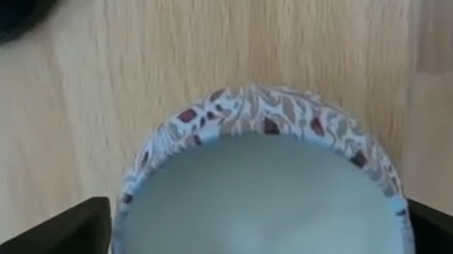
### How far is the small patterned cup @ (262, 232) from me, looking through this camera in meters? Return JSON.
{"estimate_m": 0.090}

